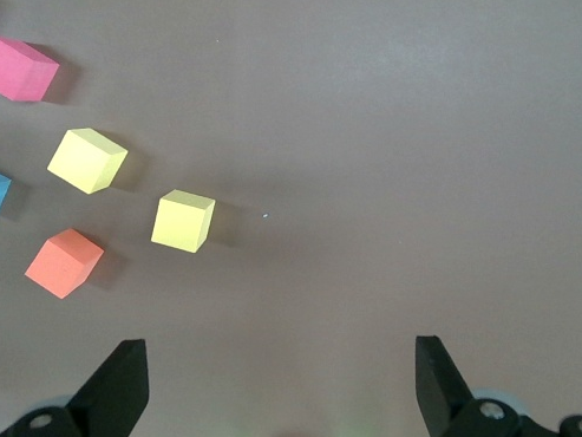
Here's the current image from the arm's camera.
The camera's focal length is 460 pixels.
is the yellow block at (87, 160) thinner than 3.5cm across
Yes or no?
no

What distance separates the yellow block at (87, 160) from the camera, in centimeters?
approx. 58.5cm

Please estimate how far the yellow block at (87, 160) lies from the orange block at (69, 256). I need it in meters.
approx. 0.136m

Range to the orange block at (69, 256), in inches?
approx. 24.0in

